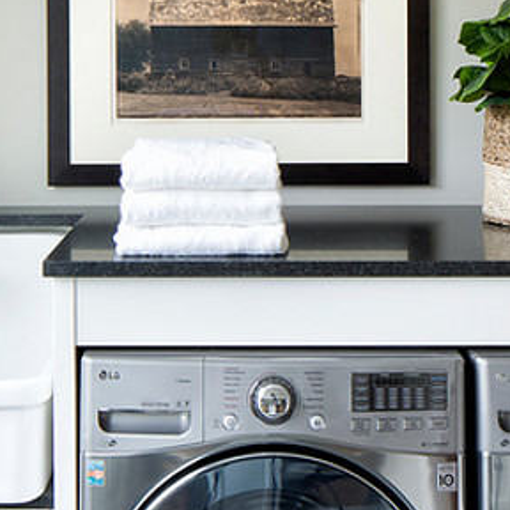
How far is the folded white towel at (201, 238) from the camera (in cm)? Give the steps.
Edges: (114, 241), (288, 238)
Actual size ≈ 28.2 cm
Apparent size = √((288 − 114)² + (241 − 238)²) = 174 px
Focal length ≈ 1170 px
Distance from the camera = focal length × actual size ÷ apparent size = 1170 × 28.2 ÷ 174 = 189.6 cm
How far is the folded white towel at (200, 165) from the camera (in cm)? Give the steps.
Edges: (120, 166), (279, 166)
Actual size ≈ 26.0 cm
Apparent size = 279 − 120 = 159 px
Distance from the camera = focal length × actual size ÷ apparent size = 1170 × 26.0 ÷ 159 = 191.3 cm
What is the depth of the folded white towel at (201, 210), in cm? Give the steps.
Edges: (120, 208), (282, 207)
Actual size ≈ 26.3 cm
Apparent size = √((282 − 120)² + (208 − 207)²) = 162 px
Distance from the camera = focal length × actual size ÷ apparent size = 1170 × 26.3 ÷ 162 = 189.9 cm
